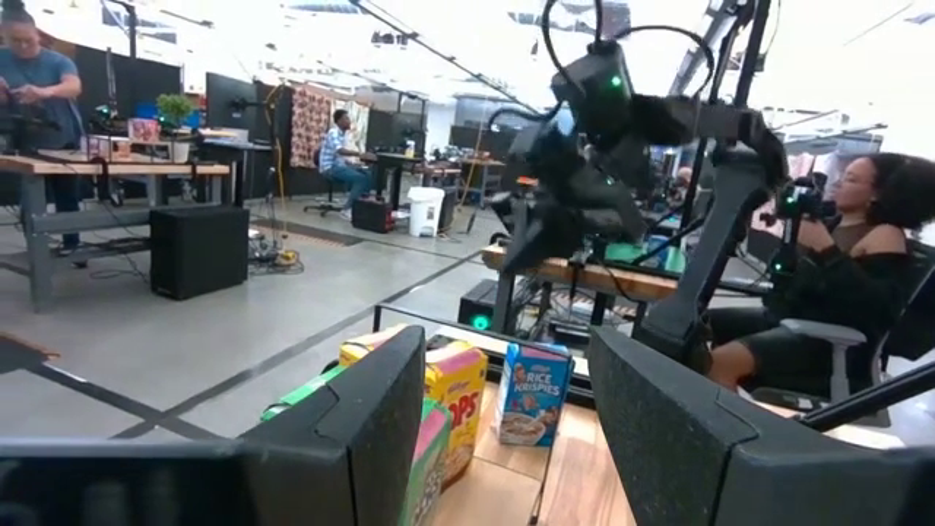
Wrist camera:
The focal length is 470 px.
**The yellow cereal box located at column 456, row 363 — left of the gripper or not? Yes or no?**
Yes

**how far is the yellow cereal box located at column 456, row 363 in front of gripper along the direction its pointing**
26 centimeters

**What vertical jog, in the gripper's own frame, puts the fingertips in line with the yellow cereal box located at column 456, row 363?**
Down: 16 centimeters

